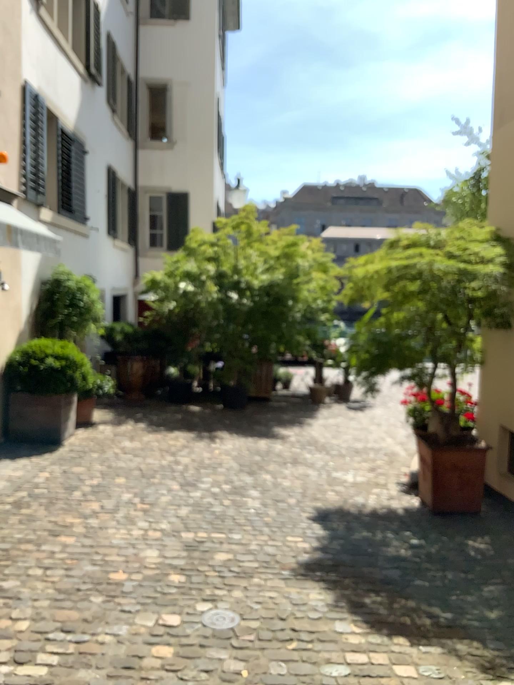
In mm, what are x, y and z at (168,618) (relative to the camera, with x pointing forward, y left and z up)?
(2760, 427, -1325)

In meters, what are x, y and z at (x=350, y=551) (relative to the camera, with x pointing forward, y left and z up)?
(3.76, -0.60, -1.37)

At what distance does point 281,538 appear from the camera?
3961 millimetres

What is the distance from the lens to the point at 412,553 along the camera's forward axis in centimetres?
377

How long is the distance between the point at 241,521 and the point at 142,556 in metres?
0.97

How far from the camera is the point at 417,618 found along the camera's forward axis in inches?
114

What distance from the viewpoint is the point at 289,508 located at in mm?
4672

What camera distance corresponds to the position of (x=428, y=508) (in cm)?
476

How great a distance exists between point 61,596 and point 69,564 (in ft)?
1.31

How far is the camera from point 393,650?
260 centimetres

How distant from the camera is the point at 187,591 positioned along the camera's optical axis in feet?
10.0

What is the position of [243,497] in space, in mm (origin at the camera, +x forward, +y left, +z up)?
(4938, 123, -1342)

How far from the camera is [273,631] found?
2691 mm

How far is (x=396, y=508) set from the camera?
15.6 feet
